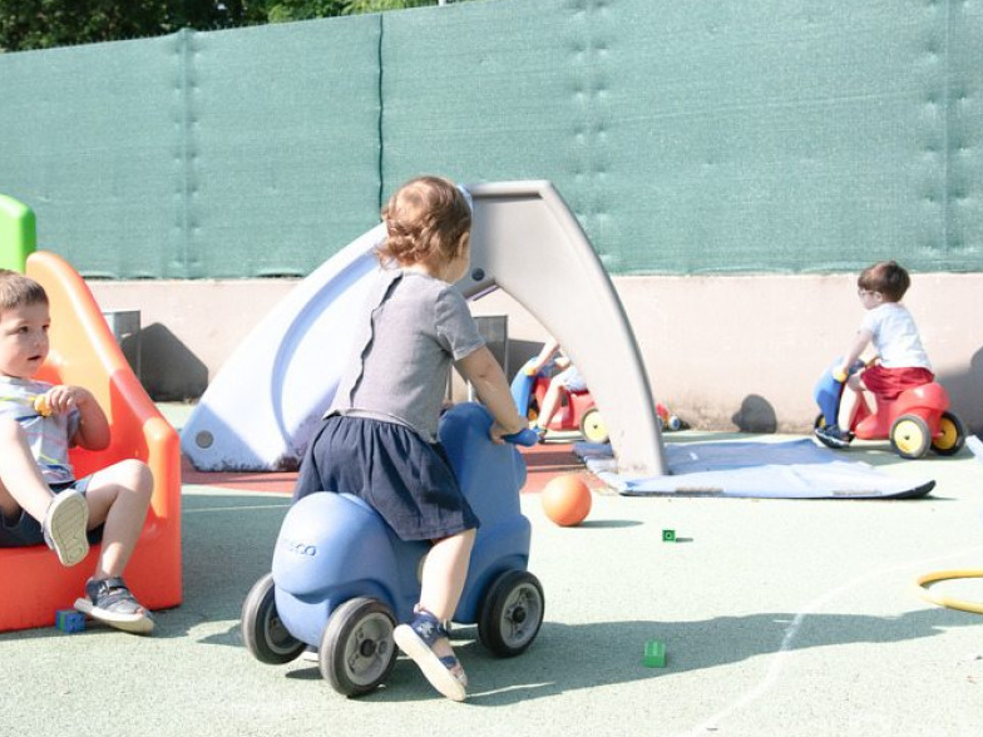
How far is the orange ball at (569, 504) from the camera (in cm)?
614.5
